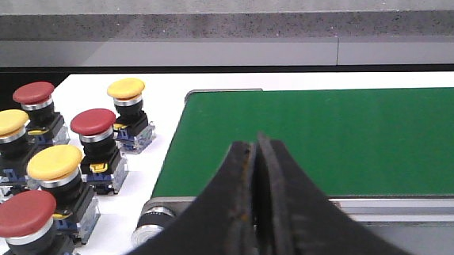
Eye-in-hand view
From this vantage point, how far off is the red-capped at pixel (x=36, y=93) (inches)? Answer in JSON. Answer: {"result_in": 15.6}
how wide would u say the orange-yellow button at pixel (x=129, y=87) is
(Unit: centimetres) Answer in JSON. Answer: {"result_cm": 3.6}
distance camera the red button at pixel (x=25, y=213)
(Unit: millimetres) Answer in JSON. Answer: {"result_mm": 254}
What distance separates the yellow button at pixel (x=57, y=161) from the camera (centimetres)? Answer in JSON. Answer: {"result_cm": 29.9}
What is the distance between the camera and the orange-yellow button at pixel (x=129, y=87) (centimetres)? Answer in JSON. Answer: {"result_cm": 40.2}
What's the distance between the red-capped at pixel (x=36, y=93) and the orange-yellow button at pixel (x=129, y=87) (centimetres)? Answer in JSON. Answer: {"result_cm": 9.2}
